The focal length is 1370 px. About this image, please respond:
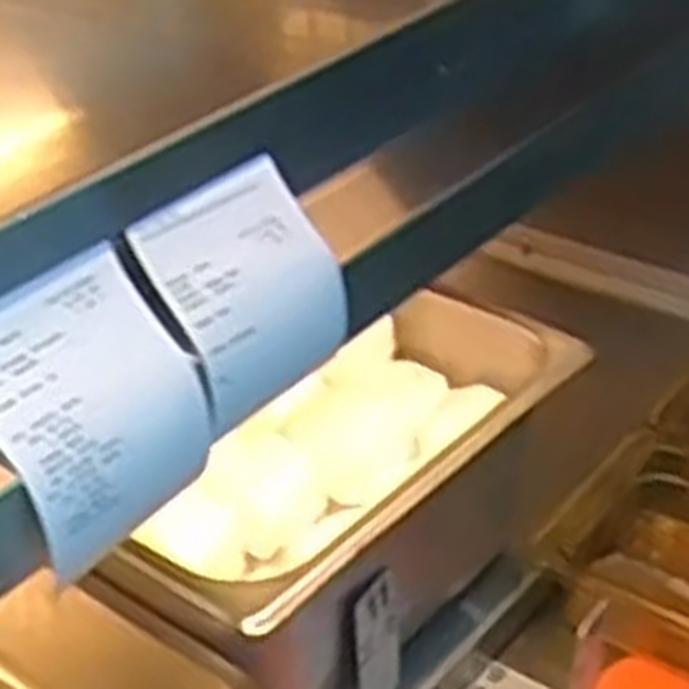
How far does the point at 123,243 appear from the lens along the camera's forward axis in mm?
486

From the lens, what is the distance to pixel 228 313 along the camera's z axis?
49.7 cm

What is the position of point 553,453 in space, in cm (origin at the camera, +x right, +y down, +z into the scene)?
(20.0, 10.4, 134.3)

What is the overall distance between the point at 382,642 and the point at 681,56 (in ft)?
1.639

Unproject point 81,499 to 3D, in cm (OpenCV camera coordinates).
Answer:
(-8.6, 5.0, 44.6)

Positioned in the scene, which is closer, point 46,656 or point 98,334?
point 98,334

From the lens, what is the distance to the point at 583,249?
120.2cm

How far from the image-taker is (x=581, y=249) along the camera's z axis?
1203 millimetres

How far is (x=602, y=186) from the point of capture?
1.129 meters

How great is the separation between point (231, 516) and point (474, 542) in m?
0.234

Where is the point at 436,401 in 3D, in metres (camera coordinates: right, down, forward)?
(0.060, 0.037, 0.911)

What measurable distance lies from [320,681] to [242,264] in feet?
1.102

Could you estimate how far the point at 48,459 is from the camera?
438 mm

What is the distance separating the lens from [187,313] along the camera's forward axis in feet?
1.607

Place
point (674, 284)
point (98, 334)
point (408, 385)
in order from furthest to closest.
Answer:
1. point (674, 284)
2. point (408, 385)
3. point (98, 334)

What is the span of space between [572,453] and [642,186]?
0.323 metres

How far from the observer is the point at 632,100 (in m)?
1.044

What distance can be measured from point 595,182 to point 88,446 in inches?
29.74

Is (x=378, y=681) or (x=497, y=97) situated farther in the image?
(x=497, y=97)

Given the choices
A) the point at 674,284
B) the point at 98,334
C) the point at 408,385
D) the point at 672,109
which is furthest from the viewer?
the point at 674,284

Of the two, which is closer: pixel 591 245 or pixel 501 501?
pixel 501 501

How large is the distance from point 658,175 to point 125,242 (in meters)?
0.702

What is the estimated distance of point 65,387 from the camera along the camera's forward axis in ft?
1.484
